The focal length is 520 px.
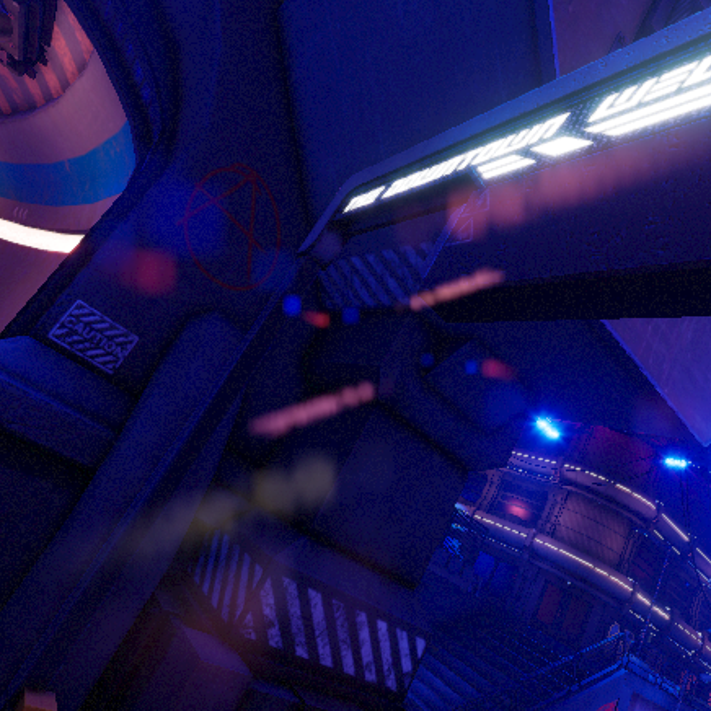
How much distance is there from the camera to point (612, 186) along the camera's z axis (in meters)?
2.09

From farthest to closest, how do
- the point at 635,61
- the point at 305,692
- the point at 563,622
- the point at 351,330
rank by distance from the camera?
the point at 563,622
the point at 351,330
the point at 305,692
the point at 635,61

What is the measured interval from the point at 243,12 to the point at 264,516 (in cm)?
758

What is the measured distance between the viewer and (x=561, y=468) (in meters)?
30.5

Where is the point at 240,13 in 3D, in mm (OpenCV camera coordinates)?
(-1750, -5285, 8075)

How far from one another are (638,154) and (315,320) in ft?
23.3

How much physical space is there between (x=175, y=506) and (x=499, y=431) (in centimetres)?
473

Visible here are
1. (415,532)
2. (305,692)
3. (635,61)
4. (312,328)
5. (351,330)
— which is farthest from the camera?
(312,328)

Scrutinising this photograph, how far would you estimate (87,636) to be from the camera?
226 inches

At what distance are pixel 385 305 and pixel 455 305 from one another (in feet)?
15.8

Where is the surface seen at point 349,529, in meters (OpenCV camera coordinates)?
(-0.05, 2.28, 6.96)

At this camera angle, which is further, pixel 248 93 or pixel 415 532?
pixel 248 93

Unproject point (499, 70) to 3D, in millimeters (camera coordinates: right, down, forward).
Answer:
(1439, -2820, 4992)

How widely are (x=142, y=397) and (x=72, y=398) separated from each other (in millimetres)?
790

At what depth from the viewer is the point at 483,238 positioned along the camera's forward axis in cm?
261

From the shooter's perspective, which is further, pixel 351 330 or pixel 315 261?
pixel 351 330

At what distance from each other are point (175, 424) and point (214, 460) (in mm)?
707

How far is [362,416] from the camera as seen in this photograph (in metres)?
7.22

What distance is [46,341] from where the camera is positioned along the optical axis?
6.97 metres

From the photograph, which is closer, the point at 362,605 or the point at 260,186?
the point at 362,605

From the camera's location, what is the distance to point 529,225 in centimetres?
238

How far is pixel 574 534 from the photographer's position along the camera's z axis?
2918 cm

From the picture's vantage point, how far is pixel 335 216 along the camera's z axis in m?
4.83
